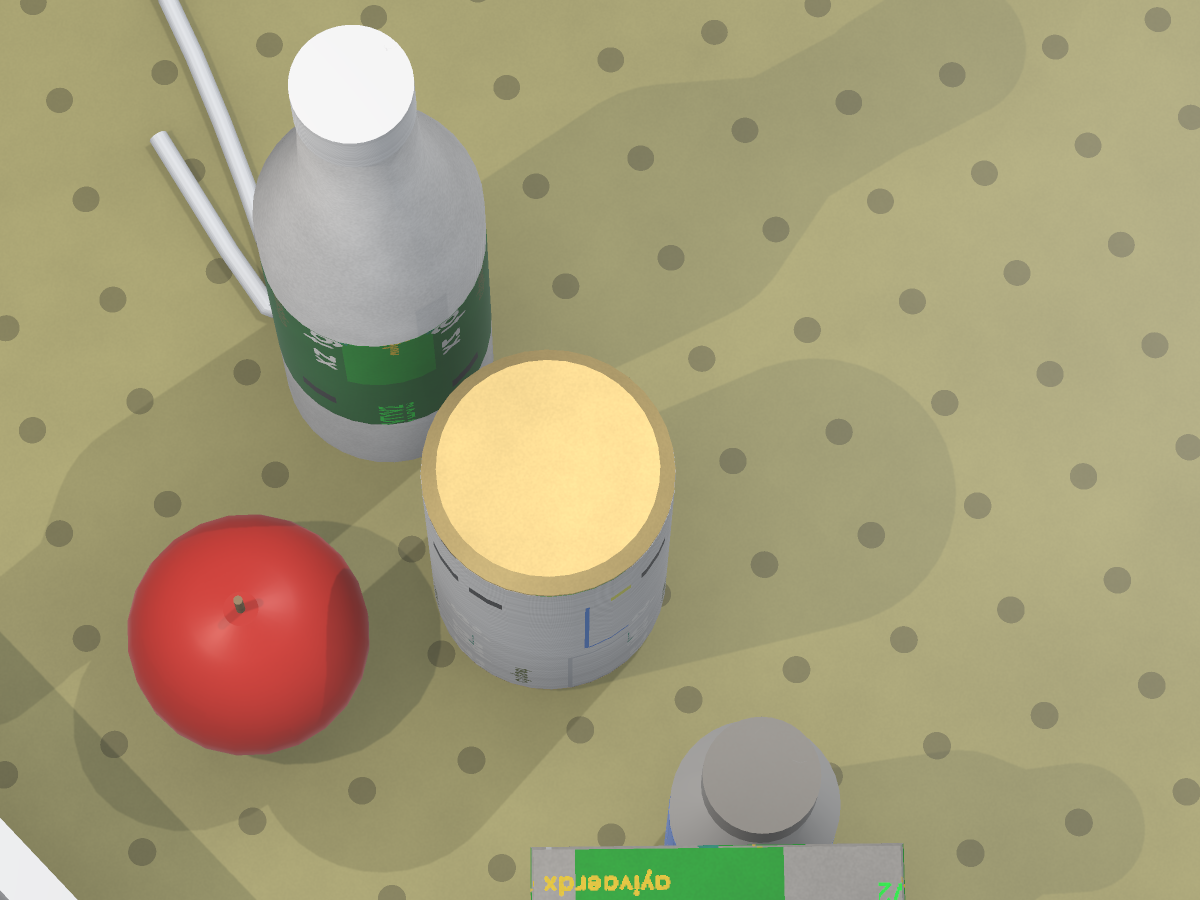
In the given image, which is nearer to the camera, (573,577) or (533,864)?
(533,864)

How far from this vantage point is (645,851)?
101.7cm

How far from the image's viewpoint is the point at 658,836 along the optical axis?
1197 millimetres

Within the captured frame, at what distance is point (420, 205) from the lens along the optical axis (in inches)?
41.92

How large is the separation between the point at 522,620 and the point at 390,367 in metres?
0.076

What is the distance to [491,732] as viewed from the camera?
1.204 meters

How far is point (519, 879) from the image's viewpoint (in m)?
1.193

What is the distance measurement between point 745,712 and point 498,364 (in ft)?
0.503

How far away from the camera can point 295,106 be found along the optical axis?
3.309 feet

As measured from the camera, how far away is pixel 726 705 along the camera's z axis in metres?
1.207

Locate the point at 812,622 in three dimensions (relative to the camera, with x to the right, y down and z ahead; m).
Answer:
(0.061, 0.049, 1.213)

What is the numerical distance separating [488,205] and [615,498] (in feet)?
0.575

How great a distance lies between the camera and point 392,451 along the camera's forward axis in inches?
47.78

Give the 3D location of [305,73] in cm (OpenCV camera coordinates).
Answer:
(-7.0, -8.9, 101.1)

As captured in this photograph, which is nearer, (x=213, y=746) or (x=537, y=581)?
(x=537, y=581)

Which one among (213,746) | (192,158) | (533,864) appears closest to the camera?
(533,864)

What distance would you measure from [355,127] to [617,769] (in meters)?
0.263

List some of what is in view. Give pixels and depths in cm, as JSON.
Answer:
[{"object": "bottle", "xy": [753, 789], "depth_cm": 107.3}]
